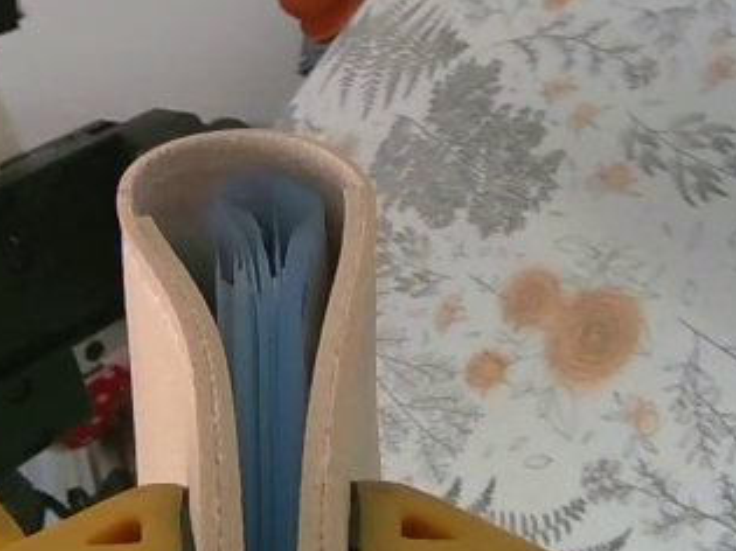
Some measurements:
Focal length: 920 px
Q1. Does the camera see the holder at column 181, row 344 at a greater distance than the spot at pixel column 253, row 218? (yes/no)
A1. no

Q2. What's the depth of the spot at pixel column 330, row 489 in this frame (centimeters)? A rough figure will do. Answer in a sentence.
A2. The camera is separated from the spot at pixel column 330, row 489 by 8 centimeters.

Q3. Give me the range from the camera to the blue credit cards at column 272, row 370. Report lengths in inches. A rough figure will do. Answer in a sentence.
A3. Along the camera's viewing axis, the blue credit cards at column 272, row 370 is 4 inches out.

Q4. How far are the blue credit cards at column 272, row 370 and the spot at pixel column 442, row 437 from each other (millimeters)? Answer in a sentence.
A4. The segment joining the blue credit cards at column 272, row 370 and the spot at pixel column 442, row 437 has a length of 356 millimeters.

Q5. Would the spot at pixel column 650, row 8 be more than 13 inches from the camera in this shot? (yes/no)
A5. yes

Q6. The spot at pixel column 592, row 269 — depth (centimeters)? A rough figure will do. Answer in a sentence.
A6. The distance between the lens and the spot at pixel column 592, row 269 is 42 centimeters.

